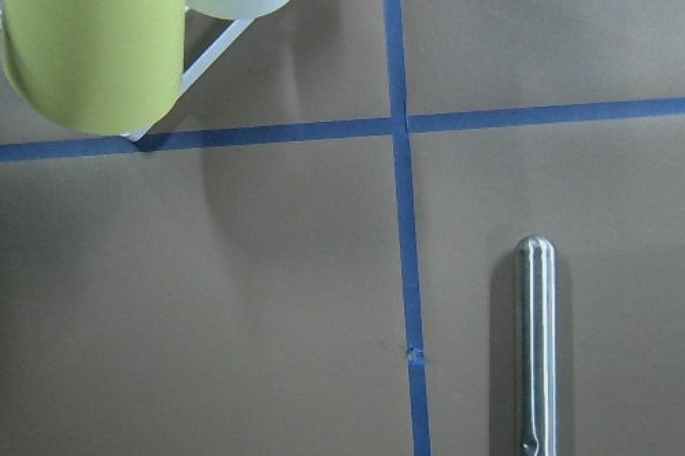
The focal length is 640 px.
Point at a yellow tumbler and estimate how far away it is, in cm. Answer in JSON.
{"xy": [92, 52], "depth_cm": 24.0}
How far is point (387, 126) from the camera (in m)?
0.369
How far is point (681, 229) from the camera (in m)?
0.374
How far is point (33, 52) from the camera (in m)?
0.243
